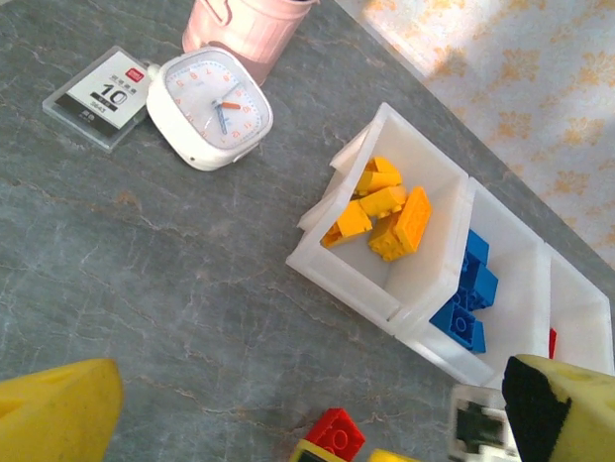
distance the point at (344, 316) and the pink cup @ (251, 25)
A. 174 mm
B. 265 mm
B
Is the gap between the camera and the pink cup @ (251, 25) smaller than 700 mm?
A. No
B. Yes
B
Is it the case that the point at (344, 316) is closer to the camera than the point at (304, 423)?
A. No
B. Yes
A
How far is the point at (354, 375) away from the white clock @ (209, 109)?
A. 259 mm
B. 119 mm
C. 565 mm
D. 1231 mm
A
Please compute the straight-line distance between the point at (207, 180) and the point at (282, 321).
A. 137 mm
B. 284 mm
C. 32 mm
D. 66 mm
A
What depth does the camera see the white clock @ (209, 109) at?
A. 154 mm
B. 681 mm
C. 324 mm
C
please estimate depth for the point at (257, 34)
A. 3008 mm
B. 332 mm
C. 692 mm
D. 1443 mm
B
